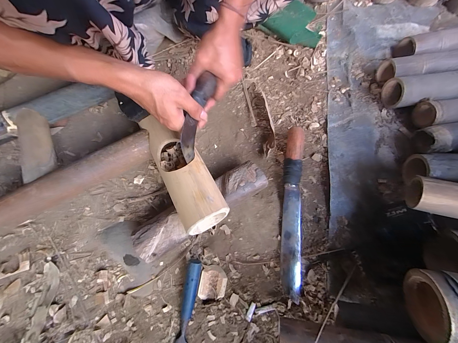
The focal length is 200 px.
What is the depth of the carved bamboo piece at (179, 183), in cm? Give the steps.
Edges: (150, 115), (203, 232)
Actual size ≈ 23.9 cm
Size in the image = √((203 - 150)² + (232 - 115)²) = 128 px
Distance from the camera = focal length × actual size / size in the image = 200 × 23.9 / 128 = 37.3 cm
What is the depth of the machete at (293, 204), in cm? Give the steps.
Edges: (294, 126), (291, 300)
Actual size ≈ 35.9 cm
Size in the image = √((294 - 291)² + (300 - 126)²) = 174 px
Distance from the camera = focal length × actual size / size in the image = 200 × 35.9 / 174 = 41.3 cm
